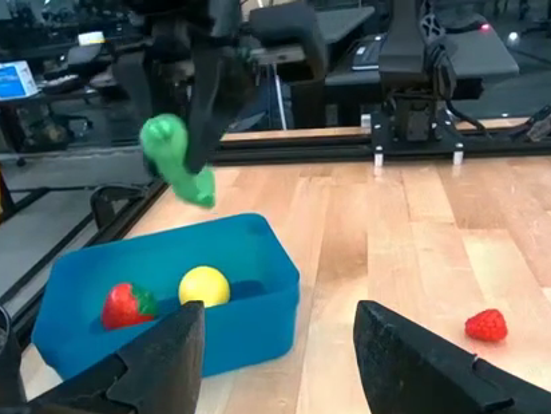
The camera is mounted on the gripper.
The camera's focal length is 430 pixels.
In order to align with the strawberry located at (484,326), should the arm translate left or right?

right

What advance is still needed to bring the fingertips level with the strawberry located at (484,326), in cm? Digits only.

17.4

